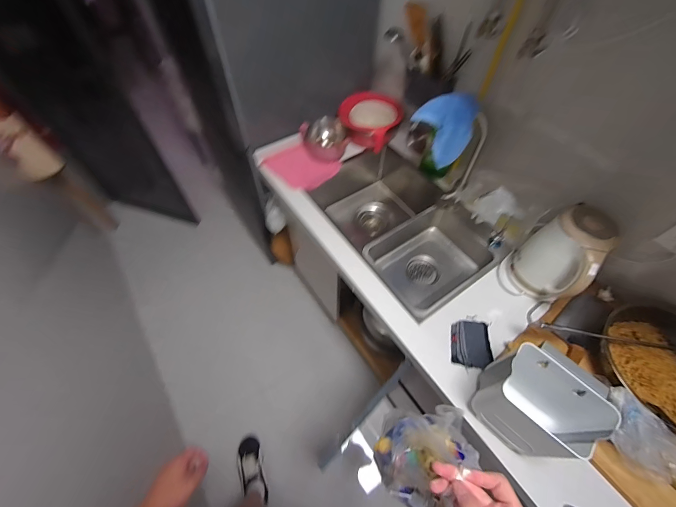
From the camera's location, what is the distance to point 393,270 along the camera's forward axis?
111.8 centimetres

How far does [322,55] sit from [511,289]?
123.0cm

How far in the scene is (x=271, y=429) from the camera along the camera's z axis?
138.6 centimetres

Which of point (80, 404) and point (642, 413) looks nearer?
point (642, 413)

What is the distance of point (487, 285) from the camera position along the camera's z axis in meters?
1.169

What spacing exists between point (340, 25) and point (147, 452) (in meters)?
1.960

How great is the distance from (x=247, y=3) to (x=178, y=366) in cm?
156.9

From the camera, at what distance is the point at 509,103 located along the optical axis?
0.965 meters

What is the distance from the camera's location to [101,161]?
1.903m

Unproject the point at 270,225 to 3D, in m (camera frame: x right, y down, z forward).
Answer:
(-0.305, -0.124, 1.384)

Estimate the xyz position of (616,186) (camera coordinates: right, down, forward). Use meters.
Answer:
(0.826, -0.197, 0.905)

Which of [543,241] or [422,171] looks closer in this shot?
[543,241]

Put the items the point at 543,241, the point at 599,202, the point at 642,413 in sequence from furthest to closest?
the point at 599,202, the point at 543,241, the point at 642,413

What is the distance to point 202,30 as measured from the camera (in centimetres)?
88.5

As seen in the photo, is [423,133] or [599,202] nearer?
[599,202]

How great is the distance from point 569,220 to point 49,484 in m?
1.836

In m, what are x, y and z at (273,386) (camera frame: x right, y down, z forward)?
(-0.313, 0.641, 1.473)

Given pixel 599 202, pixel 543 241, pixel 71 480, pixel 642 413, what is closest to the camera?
pixel 642 413

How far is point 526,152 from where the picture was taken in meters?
1.174

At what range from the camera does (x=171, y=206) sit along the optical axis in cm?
217.2

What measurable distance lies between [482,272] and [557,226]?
0.260 metres

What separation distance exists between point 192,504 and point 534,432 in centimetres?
128.9

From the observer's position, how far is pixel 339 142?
1.187 metres
